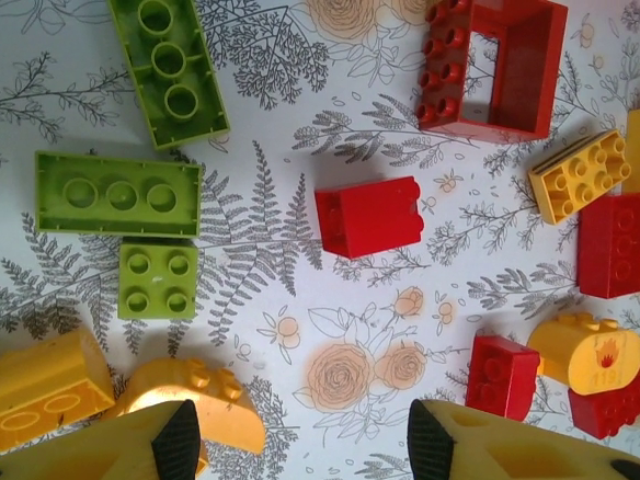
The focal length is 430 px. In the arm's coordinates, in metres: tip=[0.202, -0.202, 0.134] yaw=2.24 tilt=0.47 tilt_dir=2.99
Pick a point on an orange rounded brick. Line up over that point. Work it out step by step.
Orange rounded brick: pixel (204, 400)
Spot straight below the gripper: (213, 303)
Offset right in the picture ≈ -0.011 m
Offset up in the picture ≈ -0.035 m
Picture right, in the arm's axes = (cos(yaw), sin(yaw)) = (cos(2.24), sin(2.24)) = (-0.620, 0.784)
Picture up, in the arm's axes = (-sin(yaw), cos(yaw)) = (-0.784, -0.620)
Move = offset right · picture right + offset up · picture up = -0.011 · (-0.620, 0.784) + (-0.035) · (-0.784, -0.620) = (0.034, 0.013) m
New position = tip + move = (0.202, -0.202) + (0.034, 0.013) = (0.236, -0.189) m
Length of the move = √(0.034² + 0.013²) = 0.036 m
Already lined up (within 0.02 m)? 0.036 ≥ 0.02, so no
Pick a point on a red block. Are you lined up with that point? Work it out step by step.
Red block: pixel (368, 215)
Spot straight below the gripper: (213, 303)
Offset right in the picture ≈ 0.065 m
Offset up in the picture ≈ 0.042 m
Picture right, in the arm's axes = (cos(yaw), sin(yaw)) = (cos(2.24), sin(2.24)) = (-0.620, 0.784)
Picture up, in the arm's axes = (-sin(yaw), cos(yaw)) = (-0.784, -0.620)
Move = offset right · picture right + offset up · picture up = 0.065 · (-0.620, 0.784) + 0.042 · (-0.784, -0.620) = (-0.073, 0.025) m
New position = tip + move = (0.202, -0.202) + (-0.073, 0.025) = (0.129, -0.177) m
Length of the move = √((-0.073)² + 0.025²) = 0.077 m
Lined up (within 0.02 m)? 0.077 ≥ 0.02, so no
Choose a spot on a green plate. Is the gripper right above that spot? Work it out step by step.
Green plate: pixel (117, 195)
Spot straight below the gripper: (213, 303)
Offset right in the picture ≈ -0.039 m
Offset up in the picture ≈ 0.052 m
Picture right, in the arm's axes = (cos(yaw), sin(yaw)) = (cos(2.24), sin(2.24)) = (-0.620, 0.784)
Picture up, in the arm's axes = (-sin(yaw), cos(yaw)) = (-0.784, -0.620)
Move = offset right · picture right + offset up · picture up = -0.039 · (-0.620, 0.784) + 0.052 · (-0.784, -0.620) = (-0.017, -0.063) m
New position = tip + move = (0.202, -0.202) + (-0.017, -0.063) = (0.185, -0.265) m
Length of the move = √((-0.017)² + (-0.063)²) = 0.065 m
Lined up (within 0.02 m)? 0.065 ≥ 0.02, so no
